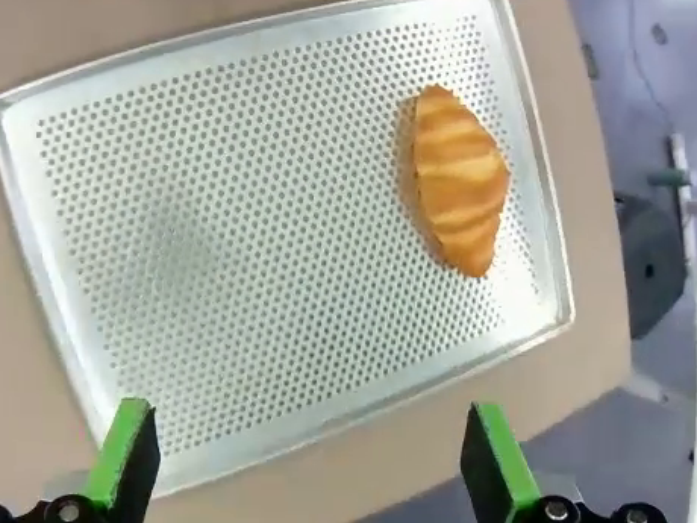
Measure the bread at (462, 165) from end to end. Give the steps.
Physical span ≈ 12.5 cm
Opposite edges: (462, 103), (462, 272)
Span in the image = 272 - 103 = 169 px
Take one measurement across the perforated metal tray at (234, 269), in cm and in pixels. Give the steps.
Physical span ≈ 30.6 cm
Opposite edges: (234, 25), (354, 420)
Span in the image = sqrt((354 - 234)^2 + (420 - 25)^2) = 413 px
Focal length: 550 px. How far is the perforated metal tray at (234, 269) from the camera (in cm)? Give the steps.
Distance from the camera = focal length * physical span / span in the image = 550 * 30.6 / 413 = 40.8 cm
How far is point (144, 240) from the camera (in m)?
0.363
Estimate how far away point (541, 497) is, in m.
0.093
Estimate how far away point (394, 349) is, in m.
0.421
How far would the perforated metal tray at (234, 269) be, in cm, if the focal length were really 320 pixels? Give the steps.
Distance from the camera = focal length * physical span / span in the image = 320 * 30.6 / 413 = 23.7 cm
